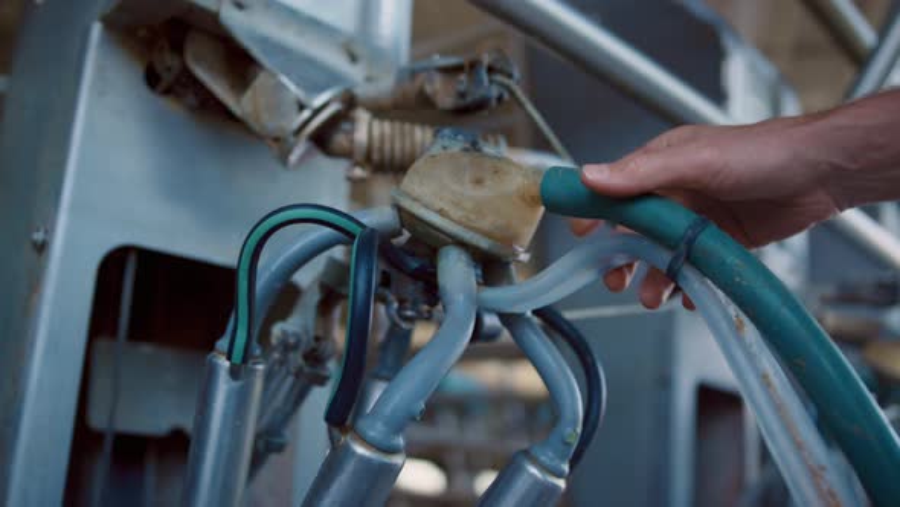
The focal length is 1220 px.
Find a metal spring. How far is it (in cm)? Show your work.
Location: (395, 144)
Endpoints: (366, 150), (433, 135)
Span in the image = √((433 − 366)² + (150 − 135)²) = 69 px
True span ≈ 6.0 cm
Distance from the camera = focal length × true span ÷ span in the image = 1220 × 6.0 ÷ 69 = 106.1 cm
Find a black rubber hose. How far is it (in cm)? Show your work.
Location: (356, 327)
Endpoints: (339, 426), (371, 229)
Span in the image = √((371 − 339)² + (426 − 229)²) = 200 px
True span ≈ 12.0 cm
Distance from the camera = focal length × true span ÷ span in the image = 1220 × 12.0 ÷ 200 = 73.2 cm
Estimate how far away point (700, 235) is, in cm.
73.3
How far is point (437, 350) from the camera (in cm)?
74.2
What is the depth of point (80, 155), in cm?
98.9
